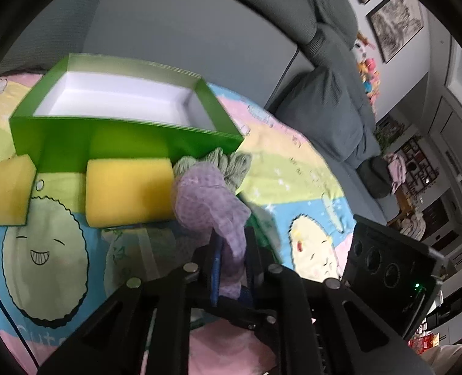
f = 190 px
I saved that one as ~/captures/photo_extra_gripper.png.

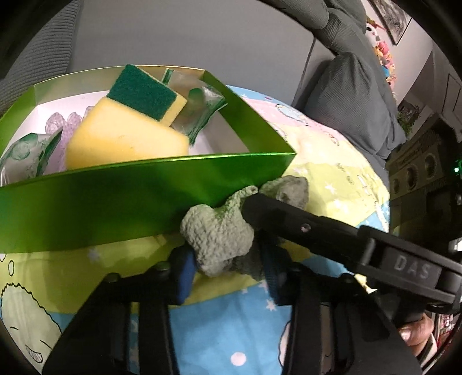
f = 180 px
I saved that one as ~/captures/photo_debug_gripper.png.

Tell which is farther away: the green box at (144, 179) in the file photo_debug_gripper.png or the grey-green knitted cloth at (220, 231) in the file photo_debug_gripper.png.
grey-green knitted cloth
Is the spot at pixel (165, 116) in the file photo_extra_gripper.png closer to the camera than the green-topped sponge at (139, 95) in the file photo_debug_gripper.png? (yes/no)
No
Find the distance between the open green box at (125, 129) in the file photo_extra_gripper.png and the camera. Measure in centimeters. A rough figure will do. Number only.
13
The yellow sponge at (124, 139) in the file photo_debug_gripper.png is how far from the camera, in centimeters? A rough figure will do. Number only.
9
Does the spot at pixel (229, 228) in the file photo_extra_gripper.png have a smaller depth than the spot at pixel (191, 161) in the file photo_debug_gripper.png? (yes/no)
No
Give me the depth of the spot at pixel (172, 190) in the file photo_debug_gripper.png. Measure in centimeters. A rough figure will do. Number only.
8
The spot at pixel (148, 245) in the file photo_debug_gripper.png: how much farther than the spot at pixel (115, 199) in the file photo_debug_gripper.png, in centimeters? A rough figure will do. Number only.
4
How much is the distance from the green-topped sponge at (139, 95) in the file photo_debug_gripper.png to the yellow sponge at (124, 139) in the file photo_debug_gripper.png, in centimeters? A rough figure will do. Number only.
6
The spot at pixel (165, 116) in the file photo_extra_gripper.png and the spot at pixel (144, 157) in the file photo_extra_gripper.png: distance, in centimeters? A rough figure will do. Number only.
14
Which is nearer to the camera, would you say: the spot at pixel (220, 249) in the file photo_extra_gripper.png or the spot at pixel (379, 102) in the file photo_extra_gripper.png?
spot at pixel (220, 249) in the file photo_extra_gripper.png
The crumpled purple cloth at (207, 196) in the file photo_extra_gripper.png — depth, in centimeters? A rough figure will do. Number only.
12
